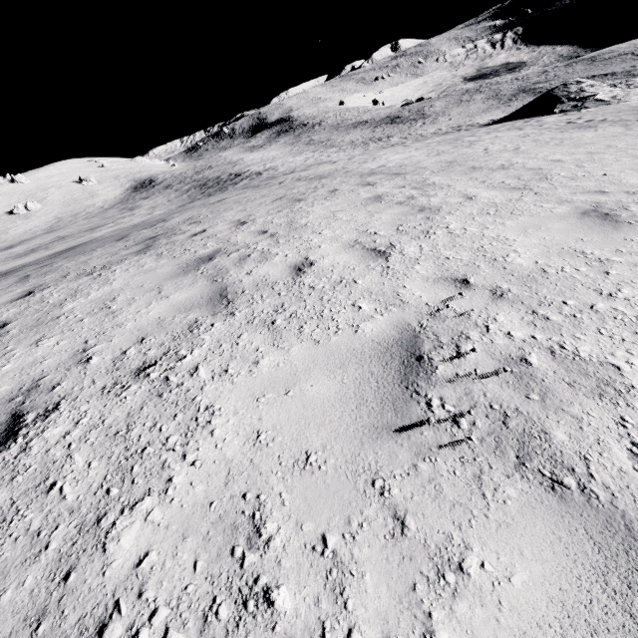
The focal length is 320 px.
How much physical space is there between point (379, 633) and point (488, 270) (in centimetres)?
332

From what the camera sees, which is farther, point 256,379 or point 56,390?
point 56,390

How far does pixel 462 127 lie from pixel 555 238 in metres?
43.7

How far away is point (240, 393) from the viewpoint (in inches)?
94.6

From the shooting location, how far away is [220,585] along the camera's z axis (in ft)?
4.53

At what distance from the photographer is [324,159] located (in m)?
37.1

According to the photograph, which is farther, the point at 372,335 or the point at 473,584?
the point at 372,335

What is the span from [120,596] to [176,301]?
3171 millimetres

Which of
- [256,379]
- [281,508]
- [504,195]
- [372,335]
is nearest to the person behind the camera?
[281,508]

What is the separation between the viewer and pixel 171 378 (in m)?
2.70

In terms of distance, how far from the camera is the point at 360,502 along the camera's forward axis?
1591mm

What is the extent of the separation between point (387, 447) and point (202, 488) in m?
1.06

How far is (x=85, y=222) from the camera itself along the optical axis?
5738 cm

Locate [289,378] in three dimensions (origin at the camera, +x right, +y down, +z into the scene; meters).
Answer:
(-0.23, 0.46, 2.47)

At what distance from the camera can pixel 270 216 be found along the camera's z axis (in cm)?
736

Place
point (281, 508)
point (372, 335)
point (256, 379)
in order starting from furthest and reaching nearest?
point (372, 335) → point (256, 379) → point (281, 508)

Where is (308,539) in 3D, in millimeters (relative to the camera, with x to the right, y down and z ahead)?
(-49, 1027, 1483)

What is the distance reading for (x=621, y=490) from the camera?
146 cm

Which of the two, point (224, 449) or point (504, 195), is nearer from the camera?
point (224, 449)

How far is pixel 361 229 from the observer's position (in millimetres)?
5445

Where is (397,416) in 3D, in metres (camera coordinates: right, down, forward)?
(0.49, 0.61, 2.01)

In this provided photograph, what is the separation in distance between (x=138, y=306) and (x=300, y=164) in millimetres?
38510

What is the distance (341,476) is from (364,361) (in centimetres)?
97
